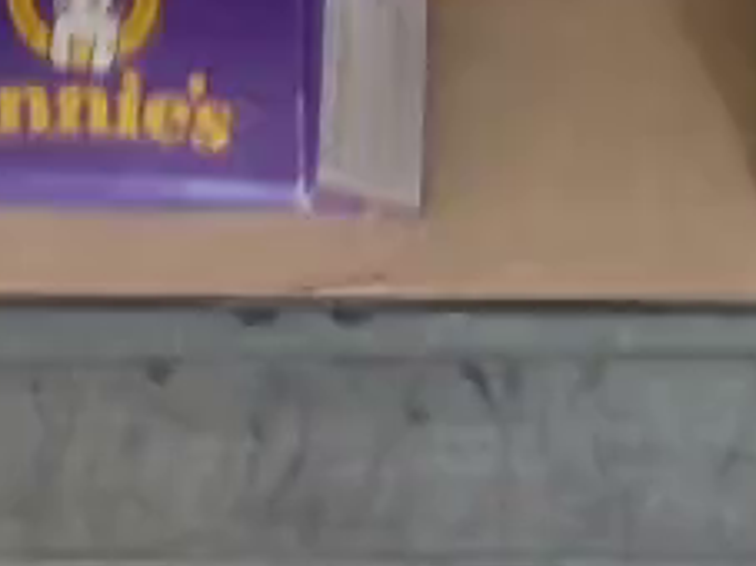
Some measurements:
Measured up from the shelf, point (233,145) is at 20.1 centimetres.
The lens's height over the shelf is 40.8 centimetres.
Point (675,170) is 0.0 centimetres above the shelf.
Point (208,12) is 20.1 centimetres above the shelf.
